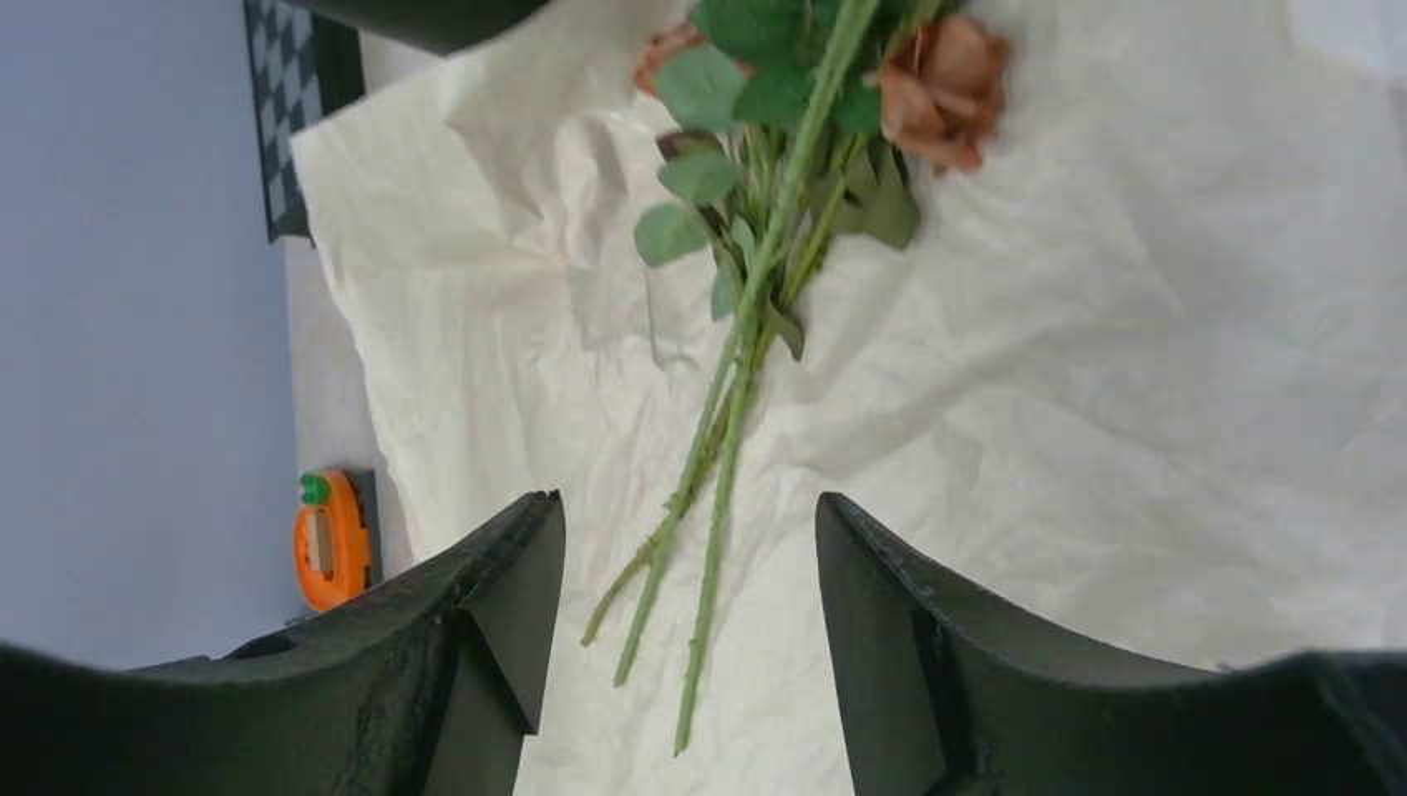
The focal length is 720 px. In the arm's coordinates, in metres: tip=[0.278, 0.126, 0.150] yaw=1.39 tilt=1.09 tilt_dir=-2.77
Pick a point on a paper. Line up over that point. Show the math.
Paper: at (1092, 390)
Spot straight below the gripper: (967, 462)
Error right in the image ≈ 0.039 m
Error up in the image ≈ 0.024 m
Image right, in the arm's axes = (cos(yaw), sin(yaw)) = (cos(1.39), sin(1.39)) = (0.180, 0.984)
Image up, in the arm's axes = (-sin(yaw), cos(yaw)) = (-0.984, 0.180)
Move = error right · image right + error up · image up = 0.039 · (0.180, 0.984) + 0.024 · (-0.984, 0.180) = (-0.017, 0.043) m
Goal = tip + move = (0.278, 0.126) + (-0.017, 0.043) = (0.261, 0.169) m
Distance to move = √((-0.017)² + 0.043²) = 0.046 m
Lined up already (within 0.02 m)? 0.046 ≥ 0.02, so no
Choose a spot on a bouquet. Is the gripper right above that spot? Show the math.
Bouquet: at (813, 90)
Spot straight below the gripper: (967, 462)
Error right in the image ≈ -0.037 m
Error up in the image ≈ 0.126 m
Image right, in the arm's axes = (cos(yaw), sin(yaw)) = (cos(1.39), sin(1.39)) = (0.180, 0.984)
Image up, in the arm's axes = (-sin(yaw), cos(yaw)) = (-0.984, 0.180)
Move = error right · image right + error up · image up = -0.037 · (0.180, 0.984) + 0.126 · (-0.984, 0.180) = (-0.131, -0.014) m
Goal = tip + move = (0.278, 0.126) + (-0.131, -0.014) = (0.147, 0.112) m
Distance to move = √((-0.131)² + (-0.014)²) = 0.132 m
Lined up (within 0.02 m)? 0.132 ≥ 0.02, so no
